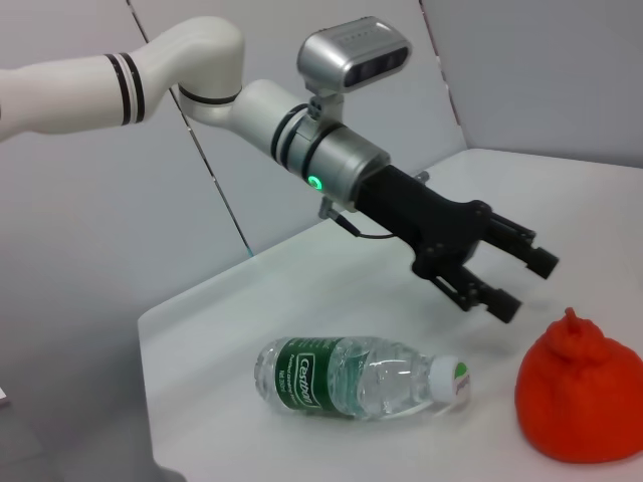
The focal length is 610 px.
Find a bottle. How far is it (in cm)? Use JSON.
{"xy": [363, 377], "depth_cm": 45.0}
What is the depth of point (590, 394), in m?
0.354
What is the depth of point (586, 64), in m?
0.707
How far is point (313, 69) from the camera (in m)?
0.440
